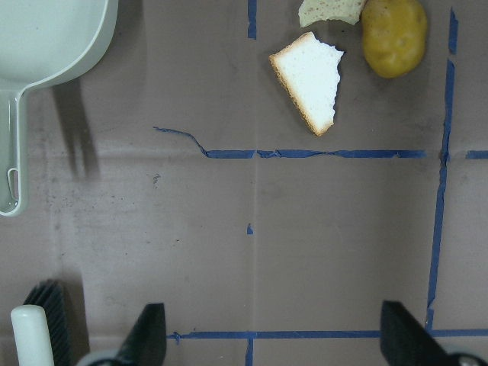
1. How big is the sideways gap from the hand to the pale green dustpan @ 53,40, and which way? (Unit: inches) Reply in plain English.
Roughly 9.3 in left.
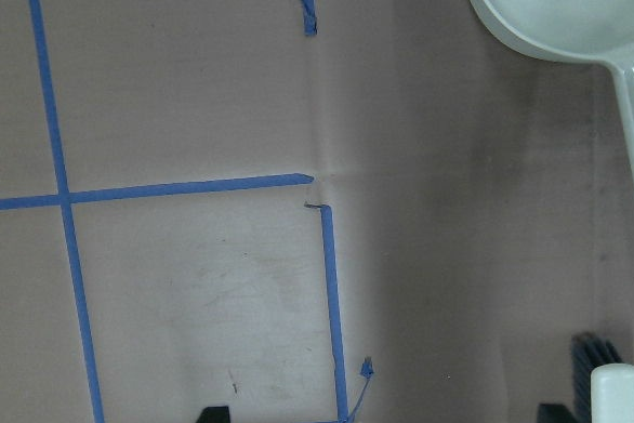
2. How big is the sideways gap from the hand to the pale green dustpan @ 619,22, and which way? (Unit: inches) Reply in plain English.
Roughly 8.4 in right.
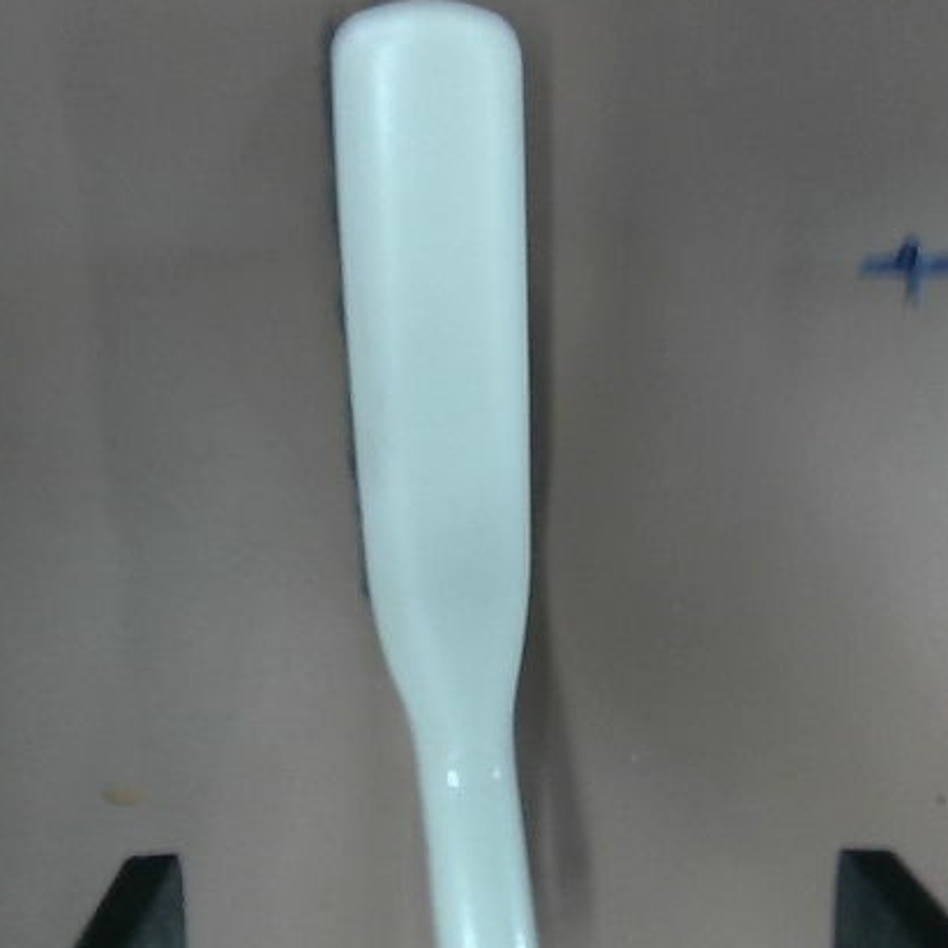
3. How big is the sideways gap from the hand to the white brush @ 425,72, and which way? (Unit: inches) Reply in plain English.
Roughly 0.6 in left.
